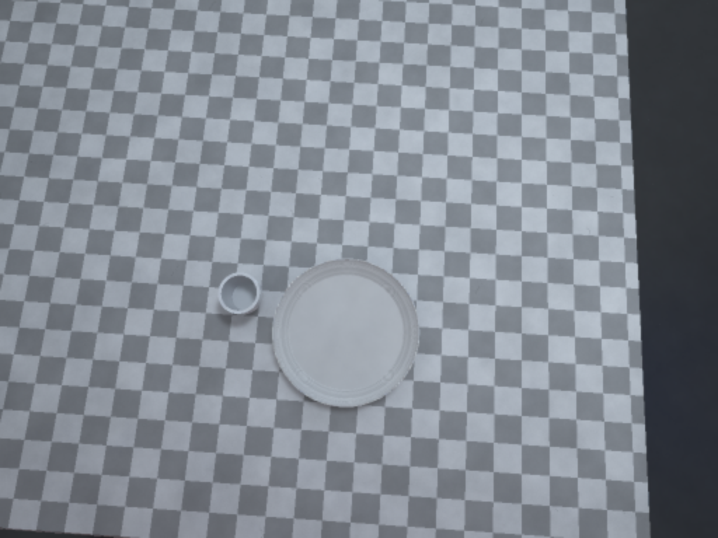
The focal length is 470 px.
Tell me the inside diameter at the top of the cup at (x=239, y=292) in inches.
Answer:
1.7 inches.
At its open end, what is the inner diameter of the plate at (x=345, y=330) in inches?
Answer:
7.0 inches.
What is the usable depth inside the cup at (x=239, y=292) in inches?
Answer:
1.4 inches.
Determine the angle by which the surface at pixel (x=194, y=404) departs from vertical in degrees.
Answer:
90°.
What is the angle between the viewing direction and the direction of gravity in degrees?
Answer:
11°.
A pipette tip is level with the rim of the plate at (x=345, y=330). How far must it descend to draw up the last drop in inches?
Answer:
0.5 inches.
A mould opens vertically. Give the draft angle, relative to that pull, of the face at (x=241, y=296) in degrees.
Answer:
89°.
